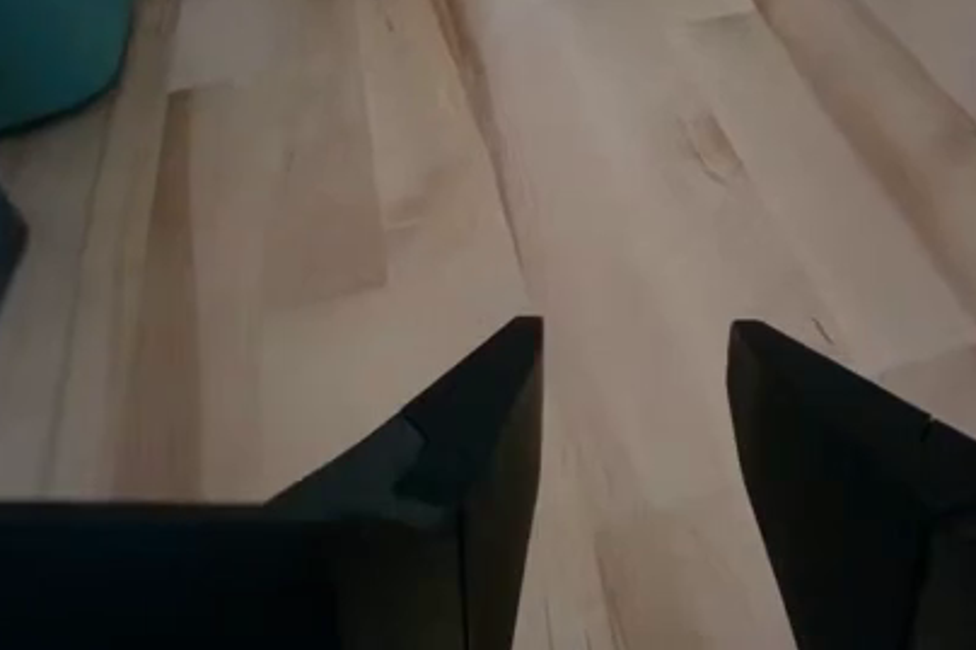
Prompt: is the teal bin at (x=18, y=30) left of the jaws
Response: Yes.

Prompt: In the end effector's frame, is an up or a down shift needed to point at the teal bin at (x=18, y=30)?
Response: The gripper should go up.

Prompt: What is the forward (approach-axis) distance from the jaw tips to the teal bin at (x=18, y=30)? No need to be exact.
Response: 24 centimetres along the approach axis.

